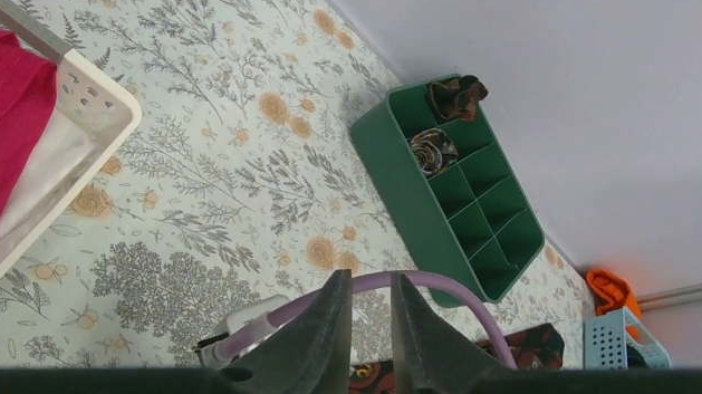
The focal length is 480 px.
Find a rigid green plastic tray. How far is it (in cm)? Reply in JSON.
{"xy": [462, 213], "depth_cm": 70.6}
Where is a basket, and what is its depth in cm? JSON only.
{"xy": [606, 336], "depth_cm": 90.7}
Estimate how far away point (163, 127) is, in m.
0.46
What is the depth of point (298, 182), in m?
0.56
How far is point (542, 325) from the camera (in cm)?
83.7
